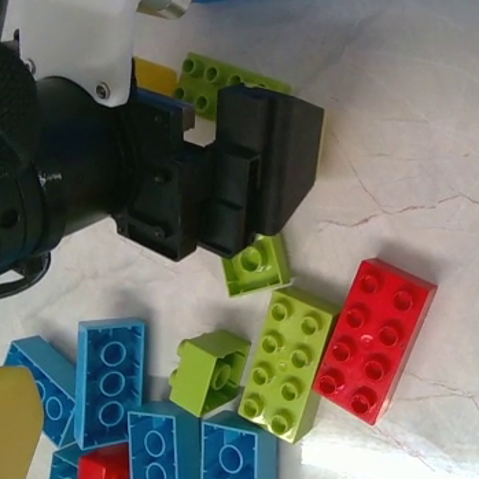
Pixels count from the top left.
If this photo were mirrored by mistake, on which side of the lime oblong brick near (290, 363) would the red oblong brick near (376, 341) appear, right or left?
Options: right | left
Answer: left
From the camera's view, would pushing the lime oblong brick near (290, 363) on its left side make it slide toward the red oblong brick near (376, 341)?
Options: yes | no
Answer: yes
